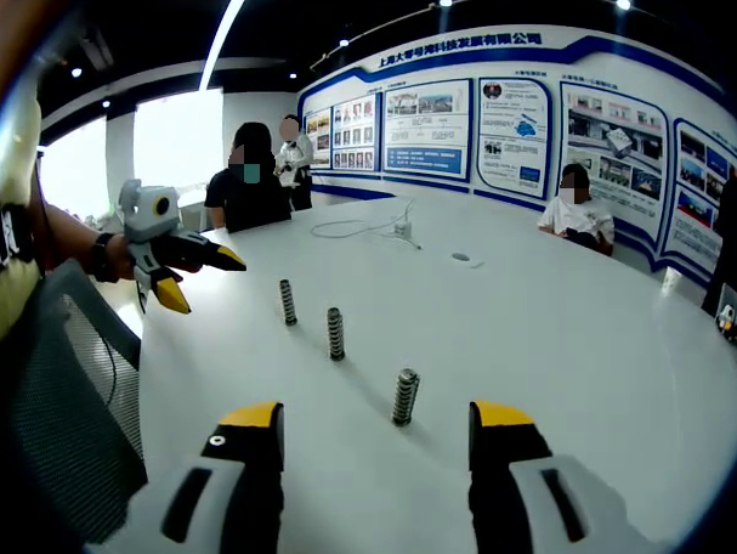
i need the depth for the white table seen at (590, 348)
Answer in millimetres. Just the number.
239
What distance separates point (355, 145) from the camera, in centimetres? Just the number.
325.6
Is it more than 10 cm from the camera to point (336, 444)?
Yes
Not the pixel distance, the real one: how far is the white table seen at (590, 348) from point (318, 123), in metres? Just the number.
4.635
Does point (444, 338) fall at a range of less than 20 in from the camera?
Yes
